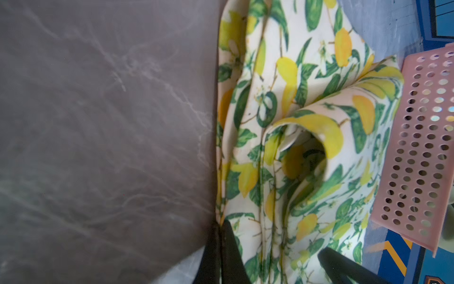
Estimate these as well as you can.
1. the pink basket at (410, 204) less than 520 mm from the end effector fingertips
Yes
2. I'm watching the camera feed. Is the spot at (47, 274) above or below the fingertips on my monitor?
Below
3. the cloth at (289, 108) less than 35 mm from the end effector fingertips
No
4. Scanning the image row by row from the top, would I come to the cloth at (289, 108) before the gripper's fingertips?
Yes
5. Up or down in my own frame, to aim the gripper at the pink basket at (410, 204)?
Down
